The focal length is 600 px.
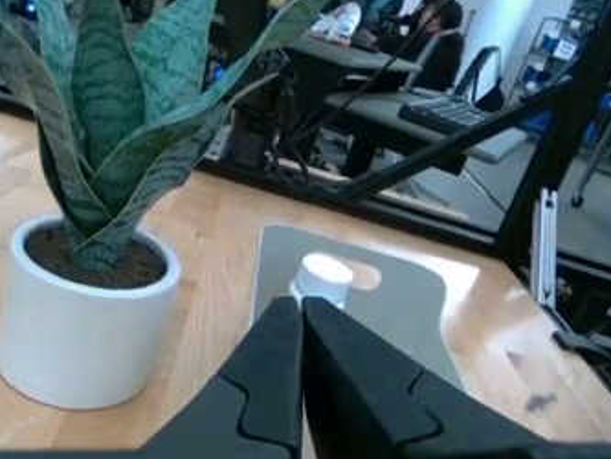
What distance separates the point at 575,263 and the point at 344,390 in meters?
0.820

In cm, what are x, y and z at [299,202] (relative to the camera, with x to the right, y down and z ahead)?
(-0.9, -3.4, 76.1)

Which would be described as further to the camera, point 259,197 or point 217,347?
point 259,197

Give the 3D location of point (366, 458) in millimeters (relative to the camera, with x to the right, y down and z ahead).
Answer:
(7, 26, 70)

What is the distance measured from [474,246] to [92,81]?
2.053 feet

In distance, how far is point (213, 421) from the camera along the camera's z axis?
2.46 inches

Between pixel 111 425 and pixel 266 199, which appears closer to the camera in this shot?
pixel 111 425

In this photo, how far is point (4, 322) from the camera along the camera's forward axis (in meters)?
0.306

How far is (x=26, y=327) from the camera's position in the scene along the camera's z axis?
0.965ft

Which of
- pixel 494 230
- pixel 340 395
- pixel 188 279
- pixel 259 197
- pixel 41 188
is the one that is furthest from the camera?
pixel 494 230

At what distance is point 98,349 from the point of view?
30.0cm

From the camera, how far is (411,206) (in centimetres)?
83.2

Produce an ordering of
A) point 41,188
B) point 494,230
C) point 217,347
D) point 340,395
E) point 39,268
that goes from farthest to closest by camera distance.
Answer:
point 494,230, point 41,188, point 217,347, point 39,268, point 340,395

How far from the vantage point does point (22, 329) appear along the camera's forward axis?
29.5cm

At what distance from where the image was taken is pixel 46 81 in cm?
24.0

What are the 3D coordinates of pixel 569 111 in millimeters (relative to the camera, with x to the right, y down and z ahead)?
(315, -143, 746)

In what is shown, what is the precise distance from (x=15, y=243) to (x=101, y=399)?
97mm

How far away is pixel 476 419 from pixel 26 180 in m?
0.569

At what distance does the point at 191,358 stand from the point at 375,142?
34.05 inches

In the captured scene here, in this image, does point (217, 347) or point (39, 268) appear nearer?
point (39, 268)

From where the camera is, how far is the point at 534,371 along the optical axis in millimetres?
539

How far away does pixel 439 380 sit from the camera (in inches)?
2.92

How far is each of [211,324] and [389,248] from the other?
1.073 feet
